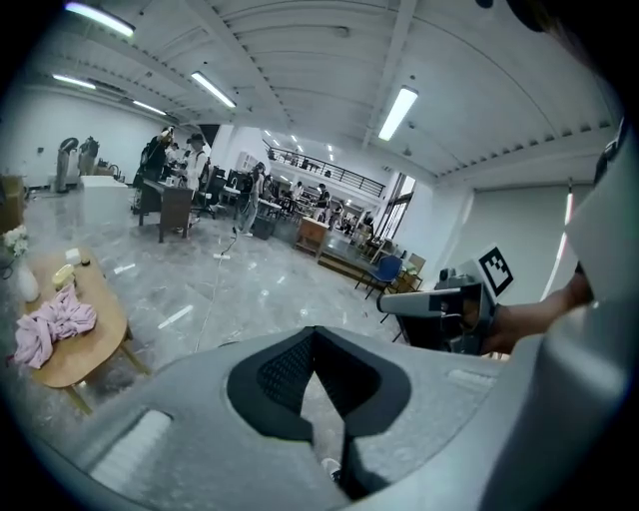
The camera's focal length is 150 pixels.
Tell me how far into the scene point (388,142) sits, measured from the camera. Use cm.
239.5

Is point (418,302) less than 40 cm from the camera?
yes

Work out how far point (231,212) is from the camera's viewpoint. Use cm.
400.1

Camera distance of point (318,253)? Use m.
3.506

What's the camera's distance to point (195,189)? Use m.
1.815

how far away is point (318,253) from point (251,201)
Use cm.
184.8

